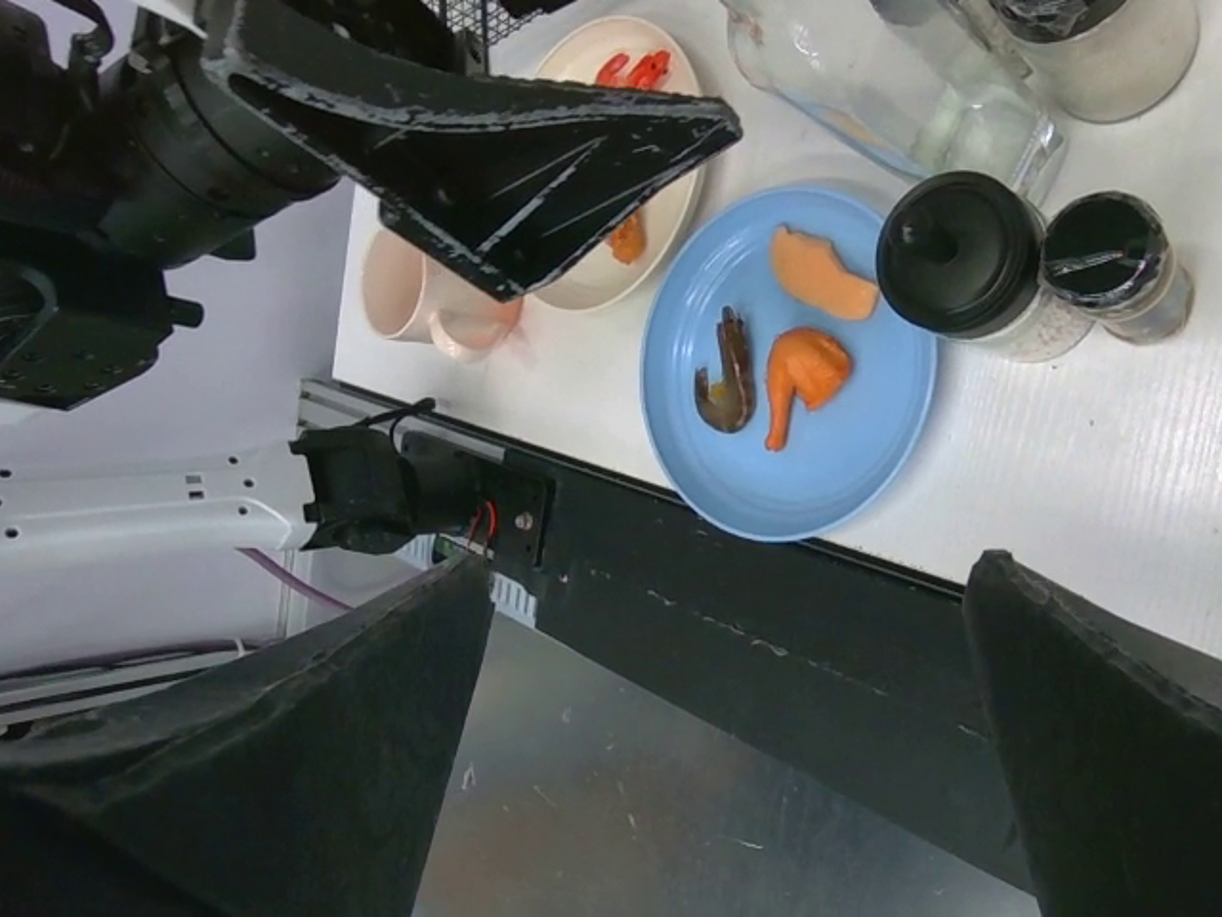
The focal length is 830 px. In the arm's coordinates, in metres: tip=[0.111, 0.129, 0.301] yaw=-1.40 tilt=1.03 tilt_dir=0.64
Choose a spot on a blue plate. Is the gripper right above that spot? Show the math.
Blue plate: pixel (776, 495)
Where the gripper would land: (1111, 499)
Offset right in the picture ≈ -0.184 m
Offset up in the picture ≈ -0.003 m
Picture right, in the arm's axes = (cos(yaw), sin(yaw)) = (cos(-1.40), sin(-1.40)) = (0.170, -0.985)
Picture up, in the arm's axes = (-sin(yaw), cos(yaw)) = (0.985, 0.170)
Move = offset right × picture right + offset up × picture up = -0.184 × (0.170, -0.985) + (-0.003) × (0.985, 0.170) = (-0.034, 0.181) m
New position = tip + move = (0.111, 0.129) + (-0.034, 0.181) = (0.077, 0.310) m
Length of the move = √((-0.034)² + 0.181²) = 0.184 m
Lined up (within 0.02 m)? 0.184 ≥ 0.02, so no
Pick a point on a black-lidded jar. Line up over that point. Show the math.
Black-lidded jar: pixel (961, 237)
Where the gripper would land: (1111, 499)
Offset right in the picture ≈ -0.029 m
Offset up in the picture ≈ 0.102 m
Picture right, in the arm's axes = (cos(yaw), sin(yaw)) = (cos(-1.40), sin(-1.40)) = (0.170, -0.985)
Picture up, in the arm's axes = (-sin(yaw), cos(yaw)) = (0.985, 0.170)
Move = offset right × picture right + offset up × picture up = -0.029 × (0.170, -0.985) + 0.102 × (0.985, 0.170) = (0.096, 0.046) m
New position = tip + move = (0.111, 0.129) + (0.096, 0.046) = (0.207, 0.175) m
Length of the move = √(0.096² + 0.046²) = 0.106 m
Lined up already (within 0.02 m)? 0.106 ≥ 0.02, so no
